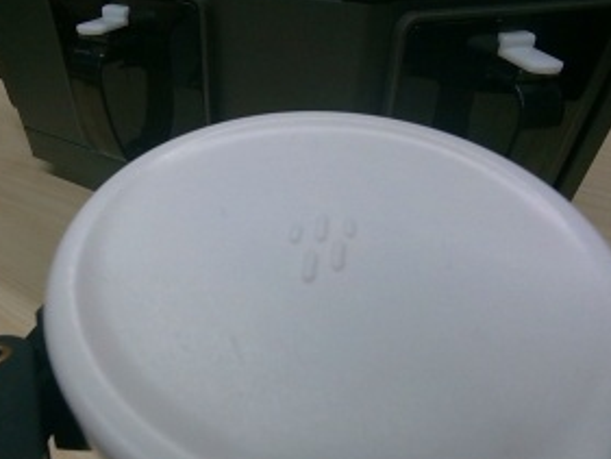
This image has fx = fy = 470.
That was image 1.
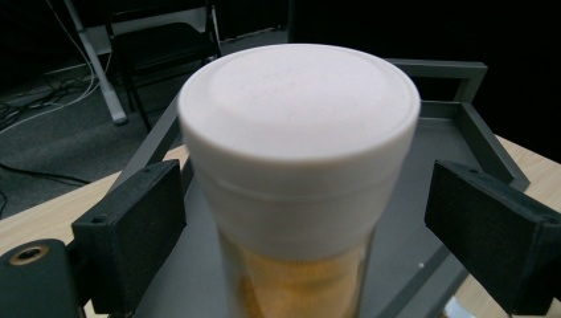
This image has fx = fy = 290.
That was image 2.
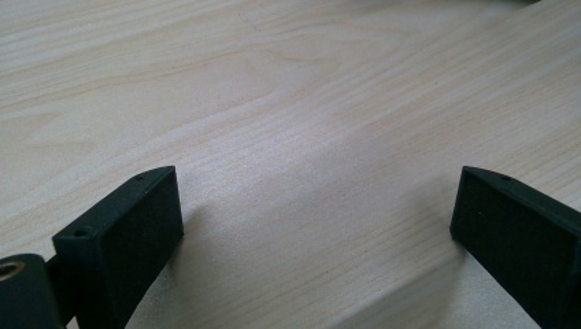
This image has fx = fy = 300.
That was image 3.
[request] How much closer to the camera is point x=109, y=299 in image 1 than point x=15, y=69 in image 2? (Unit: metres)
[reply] 1.846
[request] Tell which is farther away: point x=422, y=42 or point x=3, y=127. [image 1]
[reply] point x=3, y=127
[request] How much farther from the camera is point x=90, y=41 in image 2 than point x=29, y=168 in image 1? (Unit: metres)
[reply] 1.641
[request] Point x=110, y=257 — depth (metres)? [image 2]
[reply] 0.061
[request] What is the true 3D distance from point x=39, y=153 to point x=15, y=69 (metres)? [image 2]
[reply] 0.802
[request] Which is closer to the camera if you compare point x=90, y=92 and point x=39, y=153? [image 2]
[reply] point x=39, y=153
